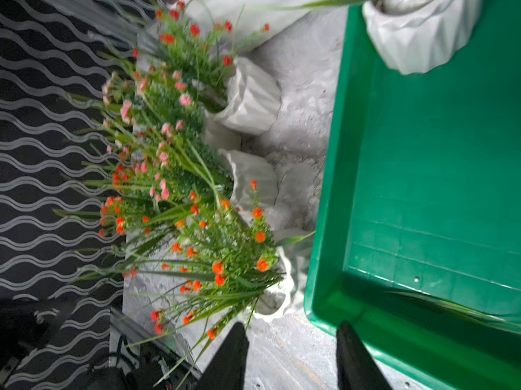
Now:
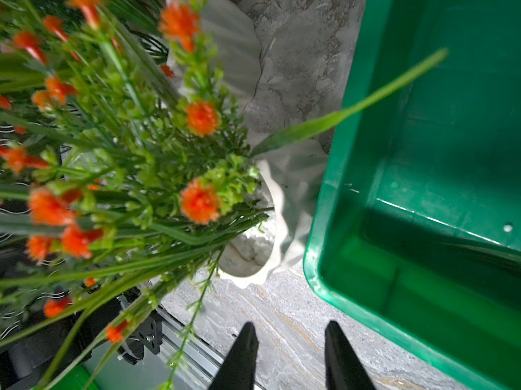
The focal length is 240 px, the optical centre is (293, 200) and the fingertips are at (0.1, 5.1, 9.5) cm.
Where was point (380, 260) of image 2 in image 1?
[352, 305]
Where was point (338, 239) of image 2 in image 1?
[325, 290]
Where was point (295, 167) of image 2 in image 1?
[297, 249]
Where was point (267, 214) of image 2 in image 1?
[282, 276]
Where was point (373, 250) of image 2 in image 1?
[348, 299]
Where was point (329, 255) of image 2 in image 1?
[319, 299]
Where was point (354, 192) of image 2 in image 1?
[334, 262]
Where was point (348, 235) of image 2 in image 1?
[333, 289]
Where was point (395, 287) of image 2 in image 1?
[361, 320]
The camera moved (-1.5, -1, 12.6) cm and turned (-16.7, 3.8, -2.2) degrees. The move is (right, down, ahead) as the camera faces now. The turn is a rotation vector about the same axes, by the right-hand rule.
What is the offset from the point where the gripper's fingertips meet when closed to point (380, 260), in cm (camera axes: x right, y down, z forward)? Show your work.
Match in image 1: (352, 305)
Lens distortion: small
Without the rotation = (352, 305) rotated by (16.7, -3.8, 2.2) degrees = (329, 230)
Disparity in x = 329 - 380 = -51 px
Pixels from centre = 329 - 293 = 36 px
Depth = (focal length × move right - pixels from centre × move ahead) / disparity = (240 × (-1.5) - 36 × 12.6) / (-51) = (-360 - 453.6) / (-51) = -813.6 / (-51) = 16.0 cm
Right of the camera ≈ 5.8 cm
Down from the camera ≈ 3.7 cm
Offset = (right, down, depth) - fingertips = (5.8, 3.7, 16.0) - (0.1, 5.1, 9.5) = (5.7, -1.4, 6.5) cm
If I closed now, would that point be between the fingertips? no
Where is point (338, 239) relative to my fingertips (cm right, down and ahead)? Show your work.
Match in image 1: (325, 290)
Lens distortion: small
Without the rotation = (325, 290) rotated by (16.7, -3.8, 2.2) degrees = (305, 217)
Disparity in x = 305 - 338 = -33 px
Pixels from centre = 305 - 293 = 12 px
Depth = (focal length × move right - pixels from centre × move ahead) / disparity = (240 × (-1.5) - 12 × 12.6) / (-33) = (-360 - 151.2) / (-33) = -511.2 / (-33) = 15.5 cm
Right of the camera ≈ 2.9 cm
Down from the camera ≈ 2.3 cm
Offset = (right, down, depth) - fingertips = (2.9, 2.3, 15.5) - (0.1, 5.1, 9.5) = (2.8, -2.8, 6.0) cm
If I closed now, would that point be between the fingertips? no
